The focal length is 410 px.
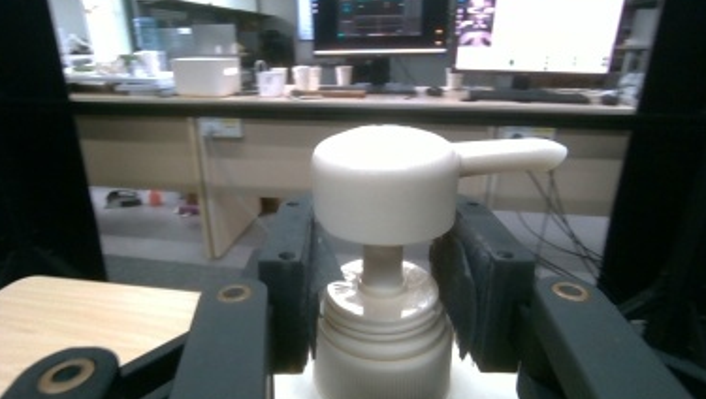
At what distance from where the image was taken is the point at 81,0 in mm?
4032

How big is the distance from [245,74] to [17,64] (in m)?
0.778

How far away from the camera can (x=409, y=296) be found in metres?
0.089

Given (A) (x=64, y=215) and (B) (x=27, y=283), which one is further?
(A) (x=64, y=215)

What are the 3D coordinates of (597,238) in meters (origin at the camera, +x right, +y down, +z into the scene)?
(0.888, 0.140, 1.504)

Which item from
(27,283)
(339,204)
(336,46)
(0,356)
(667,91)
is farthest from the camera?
(336,46)

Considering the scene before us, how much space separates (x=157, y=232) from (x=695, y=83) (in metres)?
2.194

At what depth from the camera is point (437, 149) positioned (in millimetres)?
80

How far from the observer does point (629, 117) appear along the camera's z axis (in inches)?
41.24

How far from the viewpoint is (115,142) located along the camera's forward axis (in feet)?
5.649

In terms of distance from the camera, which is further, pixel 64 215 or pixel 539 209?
pixel 539 209

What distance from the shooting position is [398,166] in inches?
2.90

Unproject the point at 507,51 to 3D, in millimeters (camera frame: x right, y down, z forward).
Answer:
(623, -598, 1661)

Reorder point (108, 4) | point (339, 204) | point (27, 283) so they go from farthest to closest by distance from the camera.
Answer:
1. point (108, 4)
2. point (27, 283)
3. point (339, 204)

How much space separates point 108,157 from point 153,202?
2.365ft

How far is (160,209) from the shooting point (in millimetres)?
2355

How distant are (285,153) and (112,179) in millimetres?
834

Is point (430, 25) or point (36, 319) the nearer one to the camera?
point (36, 319)

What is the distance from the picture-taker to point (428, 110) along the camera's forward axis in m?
1.117

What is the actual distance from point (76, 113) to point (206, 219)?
71.2 centimetres

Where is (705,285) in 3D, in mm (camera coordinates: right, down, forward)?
(942, 229, 1115)

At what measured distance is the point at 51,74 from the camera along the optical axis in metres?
1.125

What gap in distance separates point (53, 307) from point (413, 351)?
0.626 metres
